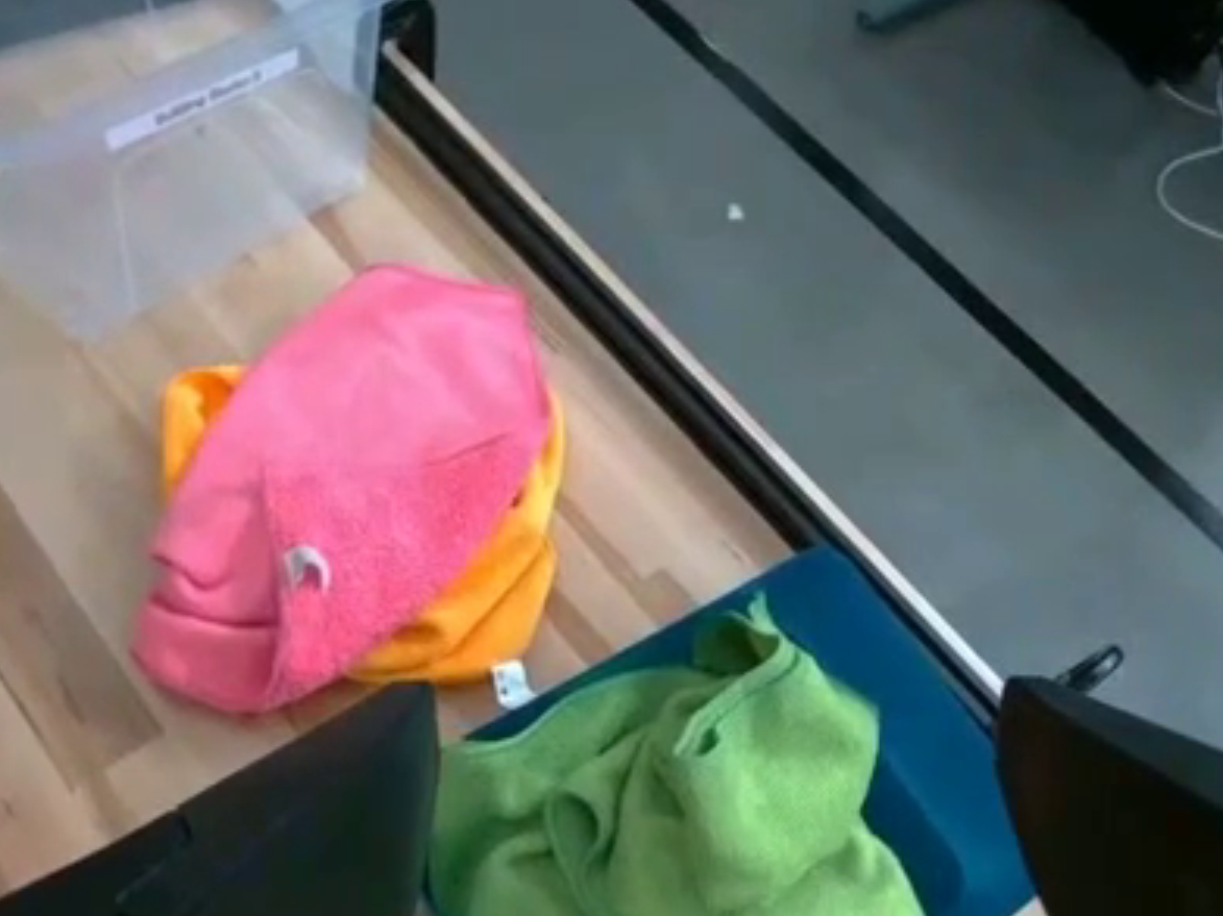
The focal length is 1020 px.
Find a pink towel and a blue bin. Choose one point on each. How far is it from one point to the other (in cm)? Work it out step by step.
Pink towel: pixel (361, 464), depth ≈ 50.0 cm
Blue bin: pixel (939, 823), depth ≈ 48.5 cm
Difference across the image ≈ 32.9 cm
Depth difference = 50.0 - 48.5 = 1.5 cm
Straight-line distance = √(difference across the image² + depth difference²) = √(32.9² + 1.5²) = 32.9 cm
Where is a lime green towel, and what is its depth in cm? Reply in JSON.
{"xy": [674, 895], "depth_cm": 38.5}
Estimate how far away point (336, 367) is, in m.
0.536
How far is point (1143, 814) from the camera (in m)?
0.081
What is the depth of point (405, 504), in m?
0.491
